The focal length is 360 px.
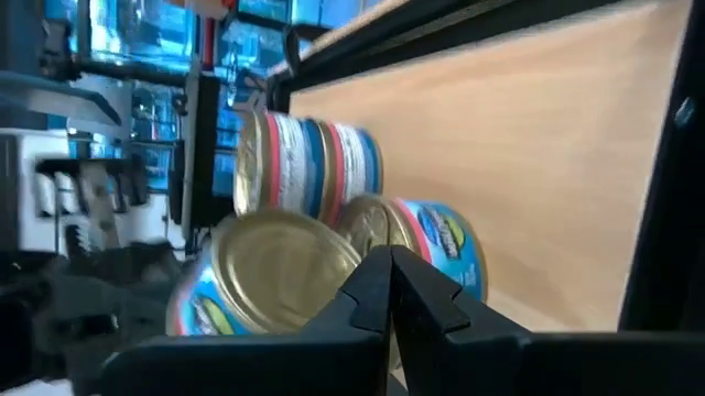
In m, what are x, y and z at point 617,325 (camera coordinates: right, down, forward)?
(0.086, 0.042, 0.118)

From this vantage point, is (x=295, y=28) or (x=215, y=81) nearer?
(x=295, y=28)

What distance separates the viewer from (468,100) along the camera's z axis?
182 millimetres

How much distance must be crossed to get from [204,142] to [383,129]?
753 millimetres

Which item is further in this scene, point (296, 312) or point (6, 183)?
point (6, 183)

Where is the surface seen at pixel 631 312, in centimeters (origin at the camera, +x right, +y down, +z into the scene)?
(8.8, 3.7, 11.5)

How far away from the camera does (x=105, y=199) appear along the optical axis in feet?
0.680

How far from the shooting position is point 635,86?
116mm

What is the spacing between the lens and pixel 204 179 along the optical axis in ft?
2.955

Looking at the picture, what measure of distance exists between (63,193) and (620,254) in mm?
267

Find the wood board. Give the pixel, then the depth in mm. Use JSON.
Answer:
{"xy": [529, 143], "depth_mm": 150}

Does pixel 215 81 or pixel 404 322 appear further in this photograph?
pixel 215 81

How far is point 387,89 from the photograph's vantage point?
251mm

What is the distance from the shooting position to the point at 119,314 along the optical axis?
179 millimetres

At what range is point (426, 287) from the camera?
76mm

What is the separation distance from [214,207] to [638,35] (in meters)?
0.945

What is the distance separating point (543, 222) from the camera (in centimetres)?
14.3

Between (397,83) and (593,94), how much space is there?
13.3 cm
